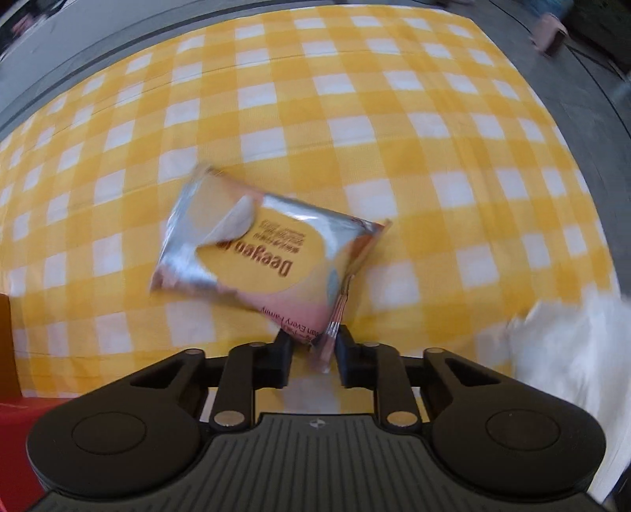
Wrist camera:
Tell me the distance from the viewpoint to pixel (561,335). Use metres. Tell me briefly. Pixel (561,335) has a depth from the camera of 0.136 m.
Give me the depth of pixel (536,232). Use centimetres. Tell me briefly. The distance from the camera to pixel (536,232) is 15.2 cm.
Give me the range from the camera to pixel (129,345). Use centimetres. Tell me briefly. Measured from the camera, pixel (129,345) is 13.9 cm away.
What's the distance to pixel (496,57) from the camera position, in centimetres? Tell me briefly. The camera sees pixel (496,57) at a depth of 19.5 cm.
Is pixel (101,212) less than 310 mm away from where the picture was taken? yes
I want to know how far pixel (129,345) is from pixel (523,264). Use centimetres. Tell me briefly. The 3D distance between pixel (129,345) and pixel (523,264) comes to 23.6 cm.
